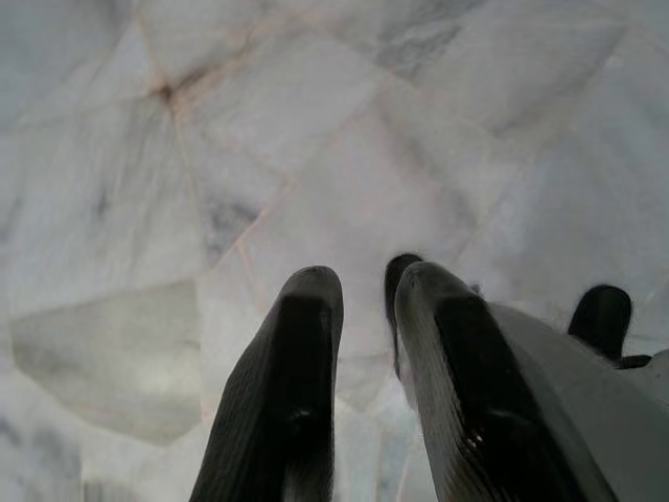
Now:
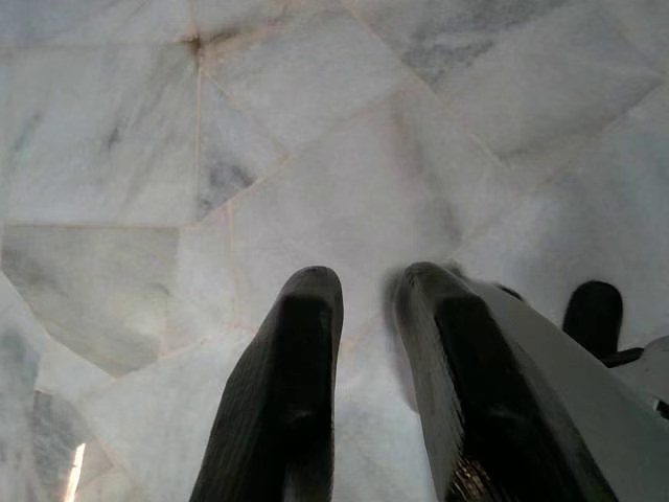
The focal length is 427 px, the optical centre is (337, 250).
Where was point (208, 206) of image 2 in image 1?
[218, 250]
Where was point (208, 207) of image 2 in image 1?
[219, 251]
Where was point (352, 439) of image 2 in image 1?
[421, 446]
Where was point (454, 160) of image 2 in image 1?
[451, 147]
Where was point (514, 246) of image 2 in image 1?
[530, 216]
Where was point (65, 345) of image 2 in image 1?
[103, 428]
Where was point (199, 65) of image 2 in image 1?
[174, 113]
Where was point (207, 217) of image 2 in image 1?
[220, 261]
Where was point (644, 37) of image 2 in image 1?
out of view
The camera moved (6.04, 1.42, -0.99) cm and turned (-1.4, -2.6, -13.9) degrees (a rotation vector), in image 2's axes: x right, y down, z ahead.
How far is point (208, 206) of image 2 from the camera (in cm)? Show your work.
Same point in image 1: (218, 250)
Lens distortion: small
With the camera's turn undone = (218, 250) rotated by (1.4, 2.6, 13.9) degrees = (243, 214)
Parallax in x = 243 - 208 = 35 px
Pixels from centre = 243 - 337 = -94 px
Depth = (focal length * move right - pixels from centre * move ahead) / parallax = (427 * 6.04 - (-94) * (-0.99)) / 35 = (2579.08 - 93.06) / 35 = 2486.02 / 35 = 71.0 cm
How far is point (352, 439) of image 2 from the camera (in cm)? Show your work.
Same point in image 1: (421, 446)
Lens distortion: small
With the camera's turn undone = (421, 446) rotated by (1.4, 2.6, 13.9) degrees = (392, 452)
Parallax in x = 392 - 352 = 40 px
Pixels from centre = 392 - 337 = 55 px
Depth = (focal length * move right - pixels from centre * move ahead) / parallax = (427 * 6.04 - 55 * (-0.99)) / 40 = (2579.08 - (-54.45)) / 40 = 2633.53 / 40 = 65.8 cm
